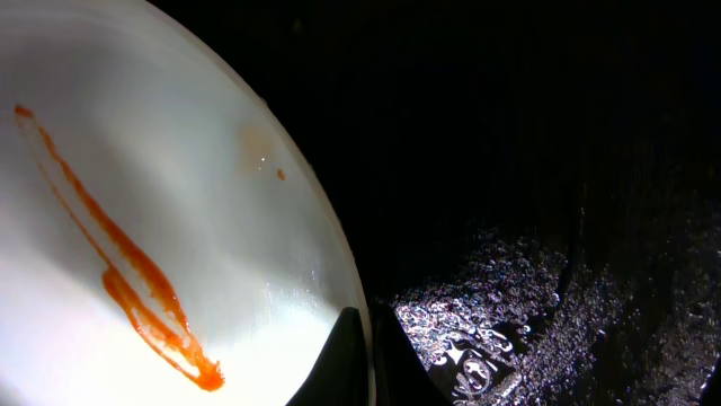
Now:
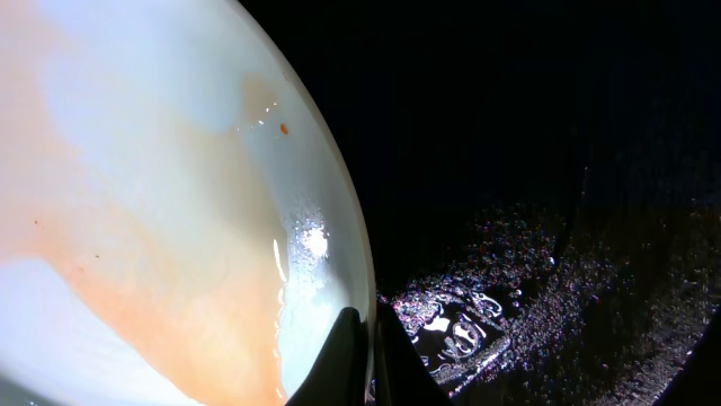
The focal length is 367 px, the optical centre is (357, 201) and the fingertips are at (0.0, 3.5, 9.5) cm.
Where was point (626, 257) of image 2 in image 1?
[630, 292]
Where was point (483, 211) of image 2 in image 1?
[486, 251]
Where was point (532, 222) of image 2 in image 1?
[534, 260]
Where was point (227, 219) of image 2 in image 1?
[231, 254]
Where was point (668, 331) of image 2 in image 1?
[679, 365]
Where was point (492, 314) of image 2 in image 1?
[502, 350]
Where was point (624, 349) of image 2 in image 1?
[636, 383]
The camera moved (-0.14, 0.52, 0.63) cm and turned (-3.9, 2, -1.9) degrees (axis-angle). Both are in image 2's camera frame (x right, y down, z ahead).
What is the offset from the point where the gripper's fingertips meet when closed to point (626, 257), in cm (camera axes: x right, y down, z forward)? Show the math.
Same point in image 1: (630, 292)
Lens distortion: small
With the camera's turn undone = (630, 292) rotated by (3.9, -2, 1.9) degrees = (604, 272)
Disparity in x = 604 - 626 = -22 px
Pixels from centre = 604 - 357 = 247 px
Depth = (focal length * move right - pixels from centre * move ahead) / disparity = (367 * (-0.14) - 247 * 0.63) / (-22) = (-51.38 - 155.61) / (-22) = -206.99 / (-22) = 9.4 cm
Right of the camera = (x - centre x) * depth / focal length = (626 - 357) * 9.4 / 367 = 6.9 cm
Down from the camera = (y - centre y) * depth / focal length = (257 - 201) * 9.4 / 367 = 1.4 cm
Offset = (right, down, depth) - fingertips = (6.9, 1.4, 9.4) - (0.0, 3.5, 9.5) = (6.9, -2.1, -0.1) cm
Is that point where the fingertips would close? no
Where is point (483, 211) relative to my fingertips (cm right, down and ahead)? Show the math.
Same point in image 1: (486, 251)
Lens distortion: small
With the camera's turn undone = (486, 251) rotated by (3.9, -2, 1.9) degrees = (470, 229)
Disparity in y = 229 - 211 = 18 px
Pixels from centre = 229 - 201 = 28 px
Depth = (focal length * move down - pixels from centre * move ahead) / disparity = (367 * 0.52 - 28 * 0.63) / 18 = (190.84 - 17.64) / 18 = 173.2 / 18 = 9.6 cm
Right of the camera = (x - centre x) * depth / focal length = (483 - 357) * 9.6 / 367 = 3.3 cm
Down from the camera = (y - centre y) * depth / focal length = (211 - 201) * 9.6 / 367 = 0.3 cm
Offset = (right, down, depth) - fingertips = (3.3, 0.3, 9.6) - (0.0, 3.5, 9.5) = (3.3, -3.2, 0.1) cm
Is that point where the fingertips would close? no
